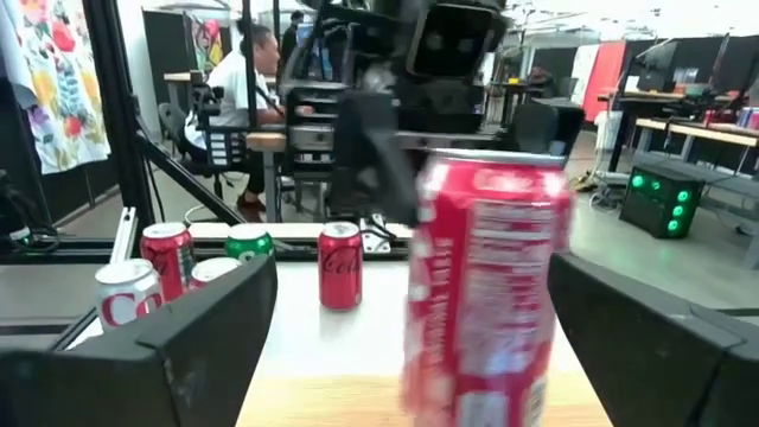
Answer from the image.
### In an unmirrored copy of the camera image, which side of the red cola can located at column 483, row 211 would the silver can located at column 131, row 300 appear on: left or right?
left

### If this photo were printed and then turned round through a full circle, which side would the silver can located at column 131, row 300 be on, left or right?
left

### First claim: the red cola can located at column 483, row 211 is not nearer the camera than the silver can located at column 131, row 300. Second claim: the silver can located at column 131, row 300 is not nearer the camera than the red cola can located at column 483, row 211. Which is accurate, the first claim or the second claim?
the second claim

### If the camera may only move in a straight line, which of the red cola can located at column 483, row 211 or the red Coca-Cola can located at column 340, row 249 is the longer trip to bump?
the red Coca-Cola can

### If a divider were set up midway between the red cola can located at column 483, row 211 and the red Coca-Cola can located at column 340, row 249, which compartment would the red cola can located at column 483, row 211 end up in, from the camera's view: left or right?
right

